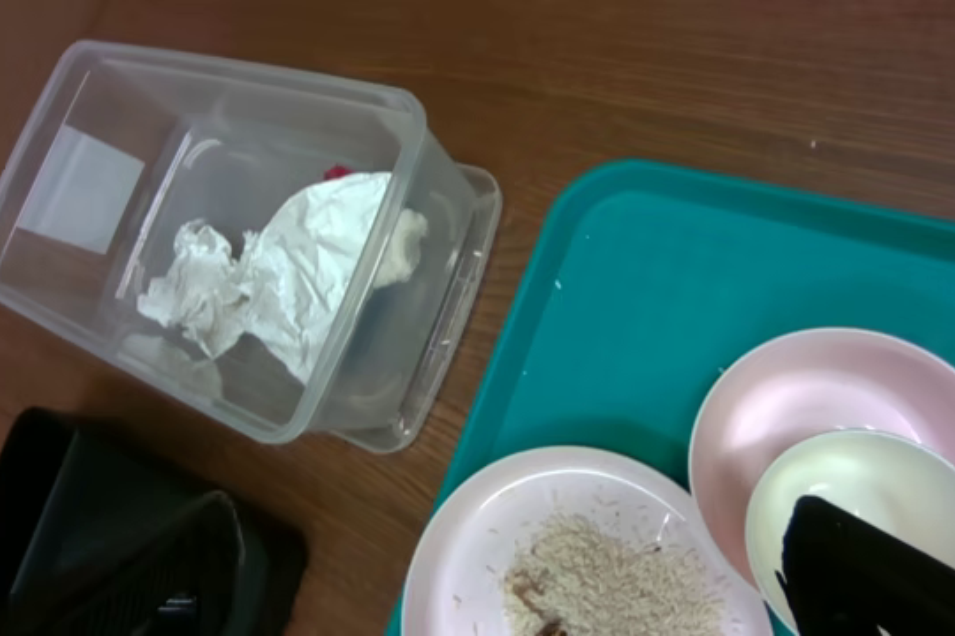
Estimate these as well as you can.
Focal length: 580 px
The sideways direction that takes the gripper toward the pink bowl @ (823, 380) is right.
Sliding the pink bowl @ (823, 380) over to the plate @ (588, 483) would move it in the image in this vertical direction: down.
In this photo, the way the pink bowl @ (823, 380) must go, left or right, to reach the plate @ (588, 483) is left.
